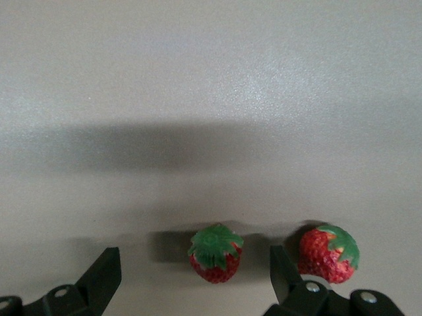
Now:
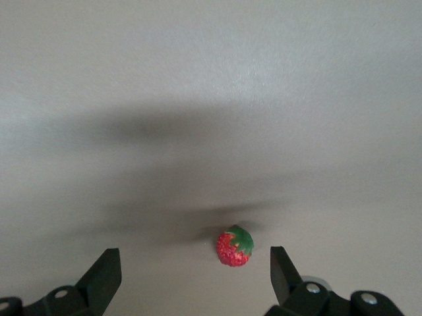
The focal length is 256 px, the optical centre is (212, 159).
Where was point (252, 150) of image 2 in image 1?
[366, 116]
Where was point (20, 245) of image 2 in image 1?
[21, 221]
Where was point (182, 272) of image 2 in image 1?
[240, 285]
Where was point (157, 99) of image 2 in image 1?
[245, 29]
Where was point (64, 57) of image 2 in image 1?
out of view
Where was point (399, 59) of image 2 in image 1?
out of view
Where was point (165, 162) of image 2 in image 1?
[241, 122]
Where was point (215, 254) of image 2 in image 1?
hidden
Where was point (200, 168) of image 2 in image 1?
[290, 134]
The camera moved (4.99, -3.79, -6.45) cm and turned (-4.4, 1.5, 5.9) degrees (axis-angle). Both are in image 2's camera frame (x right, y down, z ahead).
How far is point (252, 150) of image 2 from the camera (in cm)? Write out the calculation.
Same point in image 1: (366, 116)
Lens distortion: small
Corrected for the turn = (366, 116) rotated by (4.4, -1.5, -5.9) degrees = (353, 81)
Disparity in x = 353 − 252 = 101 px
Pixels from centre = 353 − 212 = 141 px
Depth = (focal length × move right − pixels from centre × move ahead) ÷ disparity = (256 × 4.99 − 141 × (-6.45)) ÷ 101 = (1277.44 − (-909.45)) ÷ 101 = 2186.89 ÷ 101 = 21.7 cm
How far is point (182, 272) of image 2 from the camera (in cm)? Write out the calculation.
Same point in image 1: (240, 285)
Lens distortion: small
Corrected for the turn = (240, 285) rotated by (4.4, -1.5, -5.9) degrees = (244, 258)
Disparity in x = 244 − 182 = 62 px
Pixels from centre = 244 − 212 = 32 px
Depth = (focal length × move right − pixels from centre × move ahead) ÷ disparity = (256 × 4.99 − 32 × (-6.45)) ÷ 62 = (1277.44 − (-206.4)) ÷ 62 = 1483.84 ÷ 62 = 23.9 cm
